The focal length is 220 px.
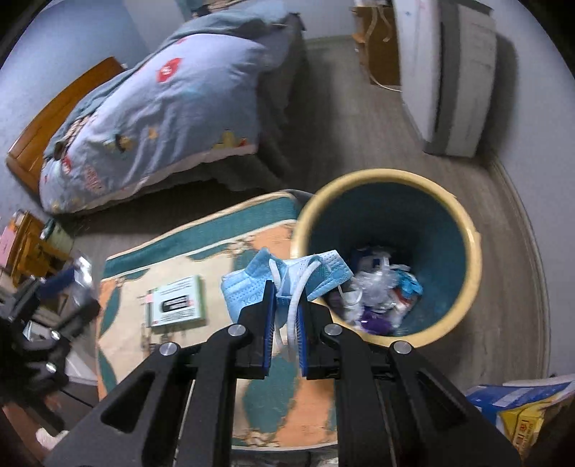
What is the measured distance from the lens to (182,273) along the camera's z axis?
0.361 m

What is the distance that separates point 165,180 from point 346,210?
0.584m

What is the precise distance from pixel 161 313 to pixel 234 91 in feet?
1.331

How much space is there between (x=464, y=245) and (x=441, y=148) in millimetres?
575

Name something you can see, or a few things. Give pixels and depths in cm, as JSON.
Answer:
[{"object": "bin", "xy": [464, 230], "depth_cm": 23.2}, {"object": "face mask", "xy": [288, 278], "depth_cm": 12.5}]

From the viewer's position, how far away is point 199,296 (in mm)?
311

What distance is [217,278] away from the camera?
33.5 cm

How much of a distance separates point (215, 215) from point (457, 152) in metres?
0.826

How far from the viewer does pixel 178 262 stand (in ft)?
1.239

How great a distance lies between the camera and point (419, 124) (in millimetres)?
623

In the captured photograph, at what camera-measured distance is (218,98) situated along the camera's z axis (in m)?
0.330

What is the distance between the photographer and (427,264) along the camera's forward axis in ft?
1.186

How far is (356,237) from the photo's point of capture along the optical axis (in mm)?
435

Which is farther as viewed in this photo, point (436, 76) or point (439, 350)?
point (436, 76)

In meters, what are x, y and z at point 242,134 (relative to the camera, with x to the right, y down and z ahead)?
(-0.079, -0.187, 0.376)

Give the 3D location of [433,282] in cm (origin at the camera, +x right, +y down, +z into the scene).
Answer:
(27.4, 8.7, 33.5)

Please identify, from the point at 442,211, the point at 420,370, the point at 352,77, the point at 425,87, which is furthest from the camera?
the point at 352,77

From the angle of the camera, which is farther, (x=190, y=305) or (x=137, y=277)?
(x=137, y=277)
